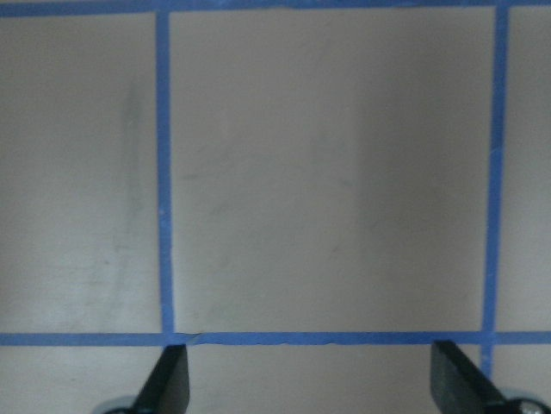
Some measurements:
(1) Camera distance of the spot at (238, 77), in inches?
Solution: 11.2 inches
(2) How far into the scene is the spot at (145, 54), counting from the camera, in inches?
Solution: 11.2 inches
(3) How far is the spot at (146, 209) from me, looking through this camera, in inches?
Solution: 11.6 inches
(4) What's the camera depth reading for the spot at (23, 286), in inches?
Solution: 11.8 inches
